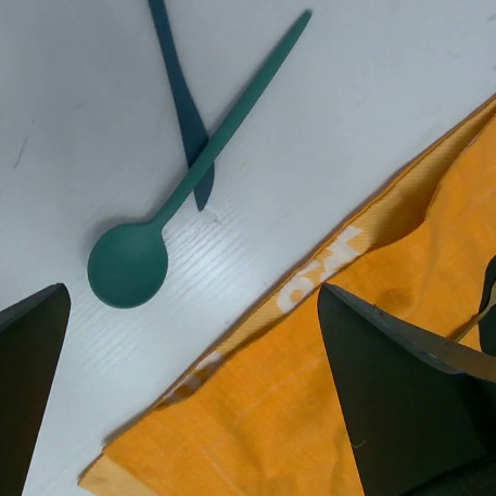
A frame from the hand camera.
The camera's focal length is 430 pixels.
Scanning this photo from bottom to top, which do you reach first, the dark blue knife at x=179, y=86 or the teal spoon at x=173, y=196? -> the teal spoon
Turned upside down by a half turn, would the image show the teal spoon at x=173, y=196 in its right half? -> yes
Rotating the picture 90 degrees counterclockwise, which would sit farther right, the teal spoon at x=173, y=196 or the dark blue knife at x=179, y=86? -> the teal spoon
